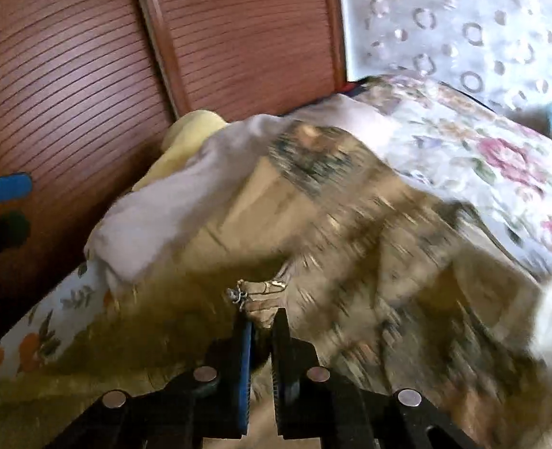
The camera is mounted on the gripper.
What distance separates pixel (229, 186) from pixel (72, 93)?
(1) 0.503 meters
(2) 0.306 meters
(1)
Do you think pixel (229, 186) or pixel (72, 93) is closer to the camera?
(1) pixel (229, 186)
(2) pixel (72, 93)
(1)
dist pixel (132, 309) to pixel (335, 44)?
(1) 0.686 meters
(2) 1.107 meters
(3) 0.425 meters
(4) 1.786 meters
(2)
